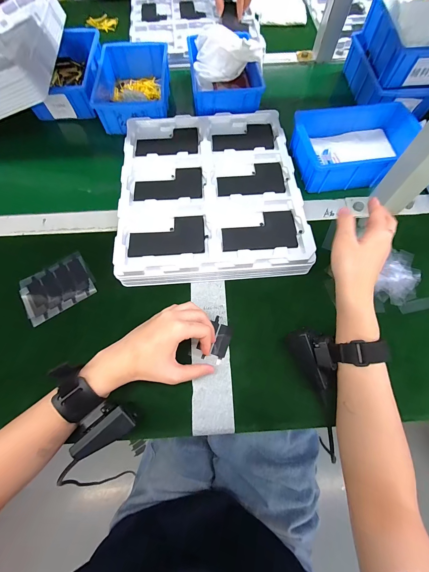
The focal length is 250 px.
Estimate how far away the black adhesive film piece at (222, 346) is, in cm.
33.8
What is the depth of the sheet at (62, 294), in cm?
36.7
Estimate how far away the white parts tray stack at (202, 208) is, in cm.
41.0
